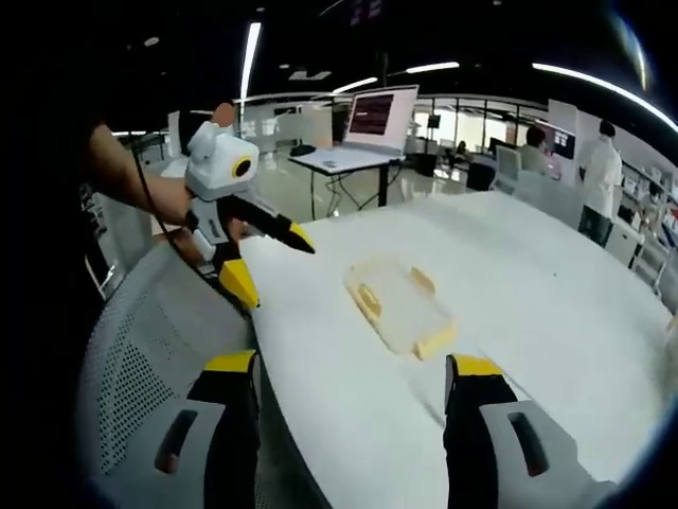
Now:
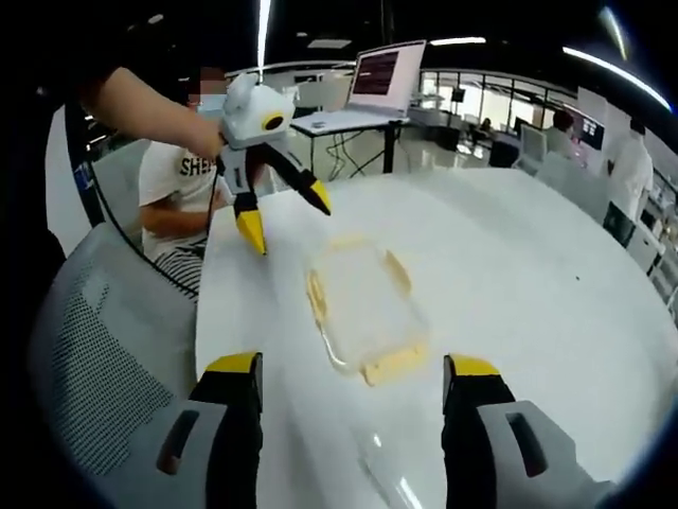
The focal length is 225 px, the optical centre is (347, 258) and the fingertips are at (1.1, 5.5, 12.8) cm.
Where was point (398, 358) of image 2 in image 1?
[436, 341]
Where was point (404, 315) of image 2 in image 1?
[432, 311]
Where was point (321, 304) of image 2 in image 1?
[375, 307]
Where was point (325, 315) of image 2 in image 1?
[380, 315]
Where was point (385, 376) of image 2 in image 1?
[429, 354]
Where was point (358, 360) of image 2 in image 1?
[406, 344]
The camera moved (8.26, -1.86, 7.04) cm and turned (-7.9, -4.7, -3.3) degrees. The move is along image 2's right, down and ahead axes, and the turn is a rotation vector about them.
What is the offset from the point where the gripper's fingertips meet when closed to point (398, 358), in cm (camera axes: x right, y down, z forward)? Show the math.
In image 1: (436, 341)
Lens distortion: too large to triangulate
Depth by eye ≈ 19.6 cm
Right of the camera ≈ 4.9 cm
Down from the camera ≈ 9.5 cm
From the fingertips = (right, down, depth) - fingertips = (4.9, 9.5, 19.6) - (1.1, 5.5, 12.8) = (3.8, 4.0, 6.8) cm
Between the fingers? no
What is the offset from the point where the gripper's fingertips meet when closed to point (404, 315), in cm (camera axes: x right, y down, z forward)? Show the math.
In image 1: (432, 311)
Lens distortion: too large to triangulate
Depth by eye ≈ 23.5 cm
Right of the camera ≈ 6.2 cm
Down from the camera ≈ 6.2 cm
From the fingertips = (right, down, depth) - fingertips = (6.2, 6.2, 23.5) - (1.1, 5.5, 12.8) = (5.1, 0.7, 10.7) cm
Between the fingers? no
